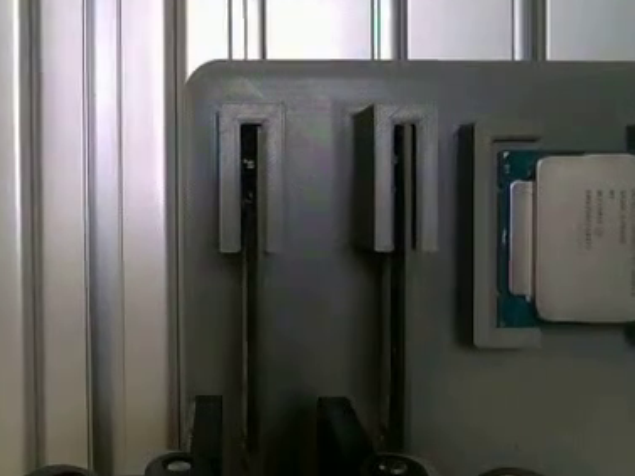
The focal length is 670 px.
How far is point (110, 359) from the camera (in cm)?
19.0
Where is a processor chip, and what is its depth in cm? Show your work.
Location: (605, 207)
Edges: (608, 155), (608, 322)
Size in the image = 322 - 155 = 167 px
True size ≈ 4.2 cm
Distance = focal length × true size / size in the image = 670 × 4.2 / 167 = 16.9 cm
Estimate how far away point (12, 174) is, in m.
0.187
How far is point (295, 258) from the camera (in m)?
0.177
